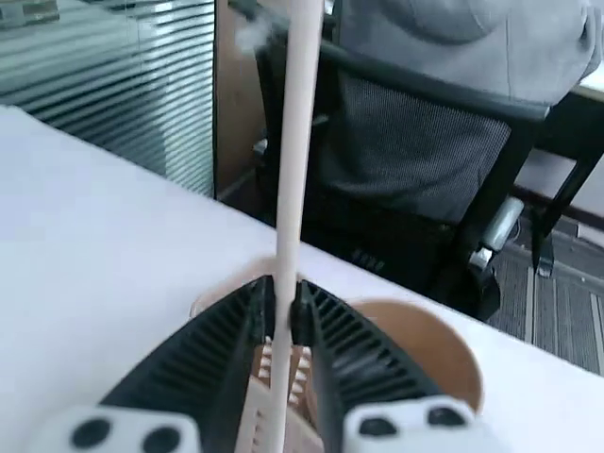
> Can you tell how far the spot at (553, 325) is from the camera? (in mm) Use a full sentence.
From where the picture was taken, the spot at (553, 325) is about 1385 millimetres away.
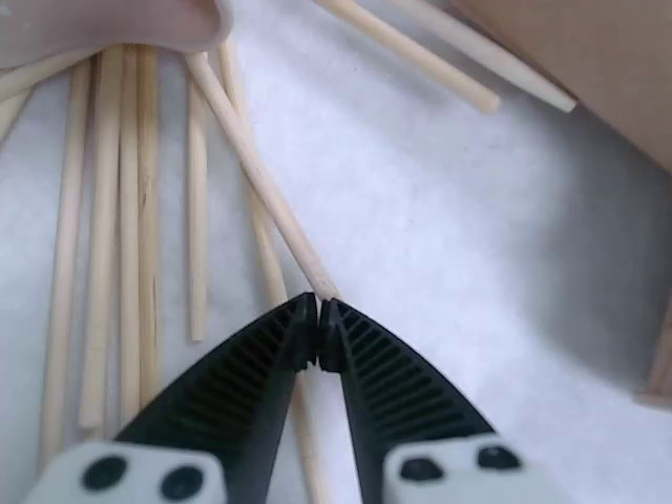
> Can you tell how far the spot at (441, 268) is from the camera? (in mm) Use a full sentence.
From where the picture was taken, the spot at (441, 268) is about 151 millimetres away.
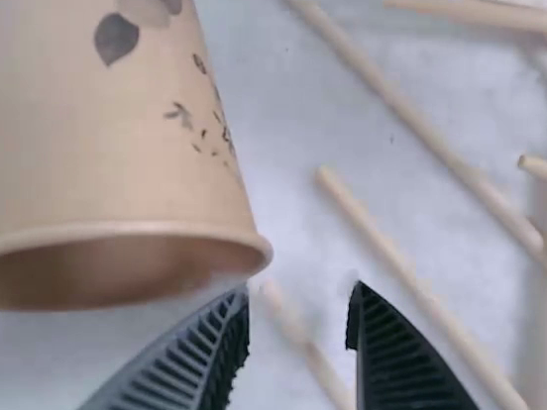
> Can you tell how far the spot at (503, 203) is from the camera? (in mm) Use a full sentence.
From where the picture was taken, the spot at (503, 203) is about 141 millimetres away.
